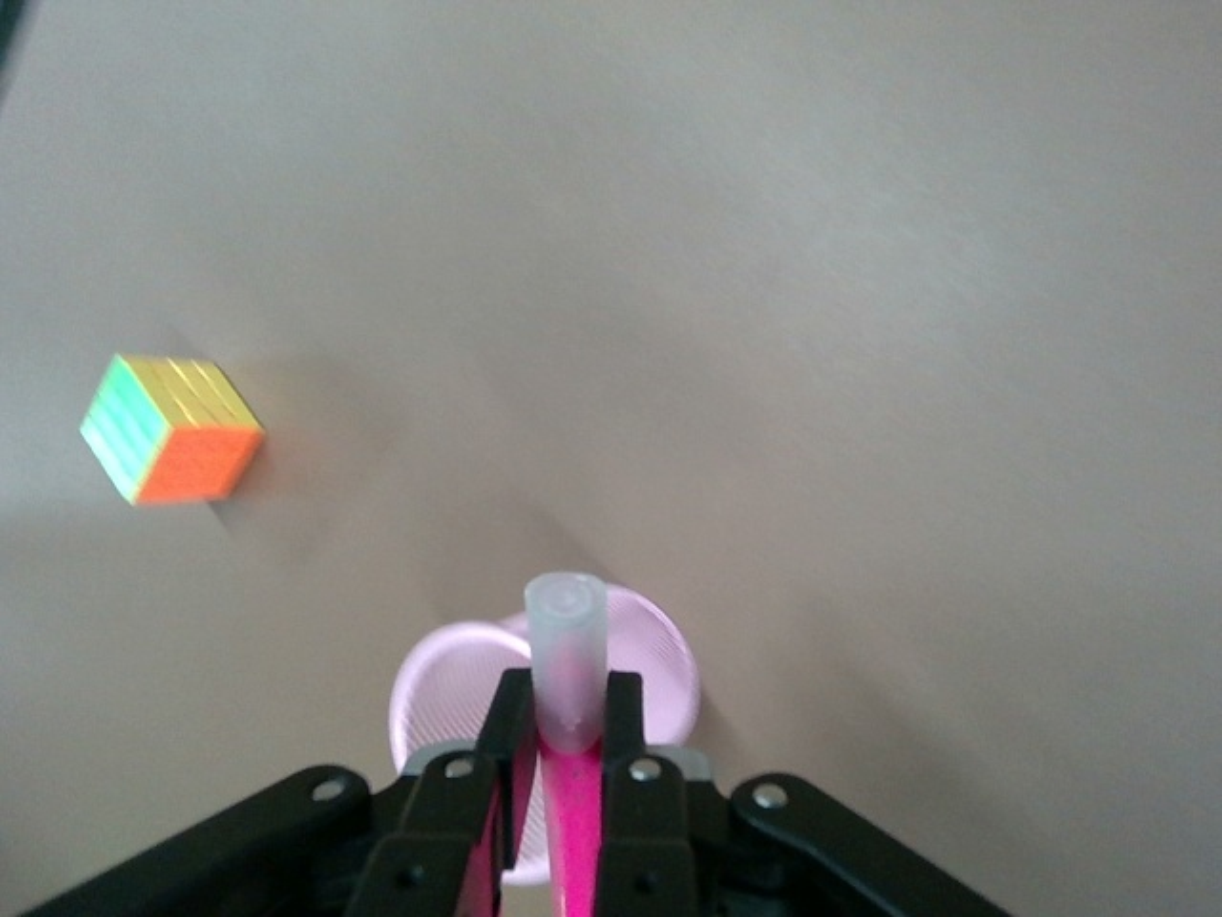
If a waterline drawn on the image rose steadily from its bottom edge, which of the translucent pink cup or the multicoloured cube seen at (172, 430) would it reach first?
the translucent pink cup
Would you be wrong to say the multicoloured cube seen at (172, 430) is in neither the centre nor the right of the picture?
no
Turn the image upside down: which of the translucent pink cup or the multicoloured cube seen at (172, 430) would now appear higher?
the translucent pink cup
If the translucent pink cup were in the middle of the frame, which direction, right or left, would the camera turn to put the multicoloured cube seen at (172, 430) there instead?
left
